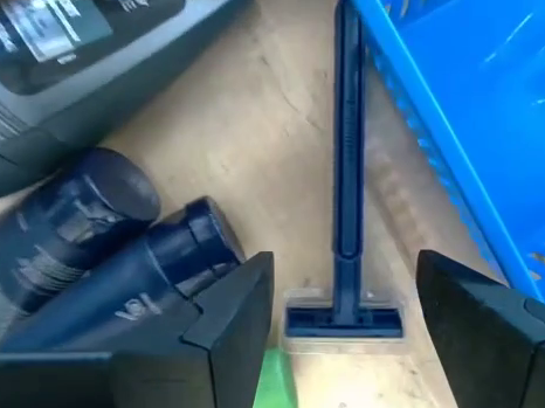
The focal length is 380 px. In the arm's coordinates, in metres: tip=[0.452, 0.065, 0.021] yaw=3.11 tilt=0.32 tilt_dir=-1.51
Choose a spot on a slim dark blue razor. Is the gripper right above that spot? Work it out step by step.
Slim dark blue razor: pixel (346, 221)
Spot straight below the gripper: (354, 267)
Error right in the picture ~ -0.002 m
Error up in the picture ~ 0.015 m
Picture right, in the arm's axes = (cos(yaw), sin(yaw)) = (cos(3.11), sin(3.11)) = (-1.000, 0.032)
Picture up, in the arm's axes = (-sin(yaw), cos(yaw)) = (-0.032, -1.000)
Move = error right * picture right + error up * picture up = -0.002 * (-1.000, 0.032) + 0.015 * (-0.032, -1.000) = (0.002, -0.015) m
New position = tip + move = (0.452, 0.065) + (0.002, -0.015) = (0.454, 0.050) m
Distance to move = sqrt(0.002**2 + (-0.015)**2) = 0.015 m
Lined up (within 0.02 m)? 0.015 < 0.02, so yes
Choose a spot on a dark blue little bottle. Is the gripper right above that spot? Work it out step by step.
Dark blue little bottle: pixel (121, 262)
Spot straight below the gripper: (354, 267)
Error right in the picture ~ -0.069 m
Error up in the picture ~ 0.003 m
Picture right, in the arm's axes = (cos(yaw), sin(yaw)) = (cos(3.11), sin(3.11)) = (-1.000, 0.032)
Picture up, in the arm's axes = (-sin(yaw), cos(yaw)) = (-0.032, -1.000)
Move = error right * picture right + error up * picture up = -0.069 * (-1.000, 0.032) + 0.003 * (-0.032, -1.000) = (0.069, -0.005) m
New position = tip + move = (0.452, 0.065) + (0.069, -0.005) = (0.521, 0.060) m
Distance to move = sqrt(0.069**2 + (-0.005)**2) = 0.069 m
Lined up (within 0.02 m)? 0.069 >= 0.02, so no
